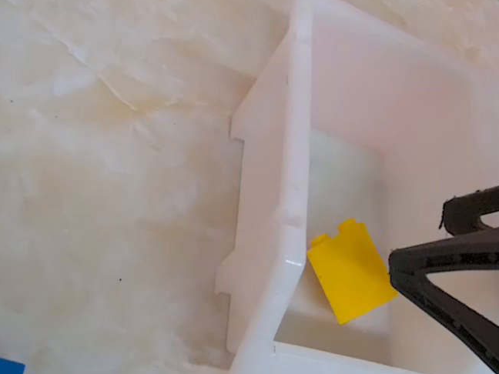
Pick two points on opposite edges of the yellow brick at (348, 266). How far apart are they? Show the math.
Physical size ≈ 4.1 cm
Edges: (334, 236), (370, 311)
Apparent size = √((370 - 334)² + (311 - 236)²) = 83 px
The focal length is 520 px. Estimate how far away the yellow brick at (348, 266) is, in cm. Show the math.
Depth = focal length · physical size / apparent size = 520 · 4.1 / 83 = 25.7 cm
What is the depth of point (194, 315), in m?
0.256
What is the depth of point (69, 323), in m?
0.231
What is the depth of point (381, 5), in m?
0.411
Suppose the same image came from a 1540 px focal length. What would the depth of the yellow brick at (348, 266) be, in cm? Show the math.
Depth = focal length · physical size / apparent size = 1540 · 4.1 / 83 = 76.1 cm
